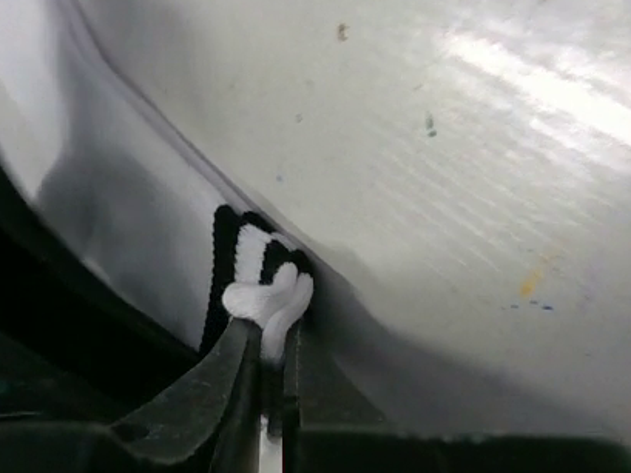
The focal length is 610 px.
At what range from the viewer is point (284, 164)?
13.7 centimetres

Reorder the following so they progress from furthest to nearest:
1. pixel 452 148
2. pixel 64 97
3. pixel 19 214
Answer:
pixel 64 97 → pixel 19 214 → pixel 452 148

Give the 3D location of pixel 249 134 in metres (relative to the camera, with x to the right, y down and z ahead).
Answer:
(-0.016, -0.024, 0.144)

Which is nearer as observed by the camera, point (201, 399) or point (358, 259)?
point (201, 399)

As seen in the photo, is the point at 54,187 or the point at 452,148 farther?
the point at 54,187

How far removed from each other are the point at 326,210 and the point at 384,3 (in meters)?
0.045

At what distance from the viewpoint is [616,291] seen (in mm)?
87

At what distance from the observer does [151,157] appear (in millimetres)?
183

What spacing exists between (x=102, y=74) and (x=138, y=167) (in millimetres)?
32

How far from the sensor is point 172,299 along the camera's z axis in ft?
0.667

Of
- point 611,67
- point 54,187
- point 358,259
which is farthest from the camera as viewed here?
point 54,187

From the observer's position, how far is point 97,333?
17.9cm

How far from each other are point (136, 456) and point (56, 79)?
8.43 inches

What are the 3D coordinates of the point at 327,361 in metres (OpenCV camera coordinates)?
(0.002, 0.022, 0.107)

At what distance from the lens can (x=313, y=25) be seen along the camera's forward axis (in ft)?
0.385

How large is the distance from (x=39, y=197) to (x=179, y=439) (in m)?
0.246

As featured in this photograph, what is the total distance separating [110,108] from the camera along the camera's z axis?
195 millimetres

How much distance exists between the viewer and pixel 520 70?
8.9 centimetres

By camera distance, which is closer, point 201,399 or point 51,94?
point 201,399

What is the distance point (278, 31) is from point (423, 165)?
4.4 cm

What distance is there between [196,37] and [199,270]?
67 millimetres

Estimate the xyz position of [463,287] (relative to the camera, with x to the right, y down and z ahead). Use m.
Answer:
(0.026, 0.009, 0.109)

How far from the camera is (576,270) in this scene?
91mm
